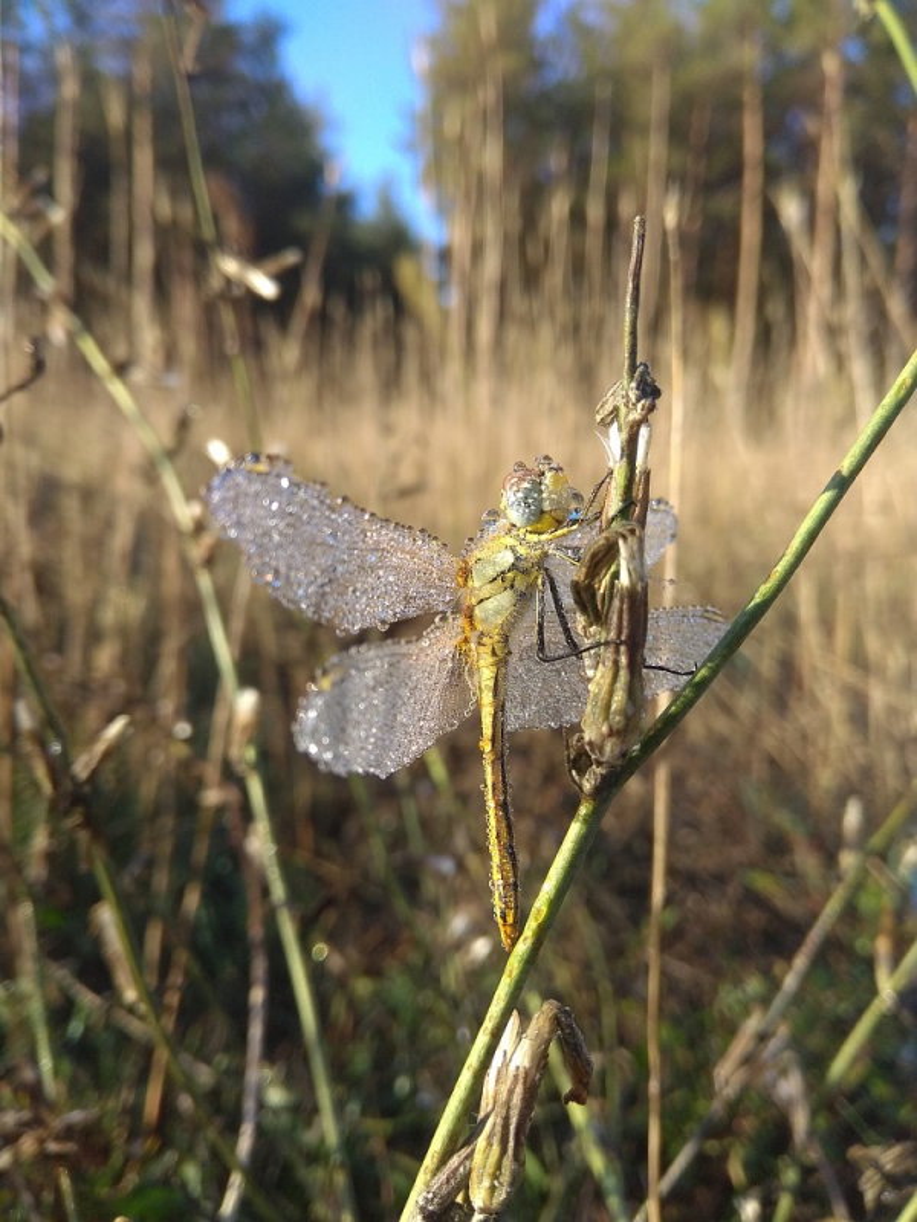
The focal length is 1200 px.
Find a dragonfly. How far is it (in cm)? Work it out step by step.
Pixel: (466, 633)
Opposite edges: (210, 509), (673, 688)
Size in pixels = sqrt((673 - 210)^2 + (688 - 509)^2) = 496 px
Actual size ≈ 3.9 cm
Depth = focal length * actual size / size in pixels = 1200 * 3.9 / 496 = 9.4 cm
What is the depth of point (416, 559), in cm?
10.0
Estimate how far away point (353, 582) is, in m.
0.103
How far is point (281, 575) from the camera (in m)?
0.100
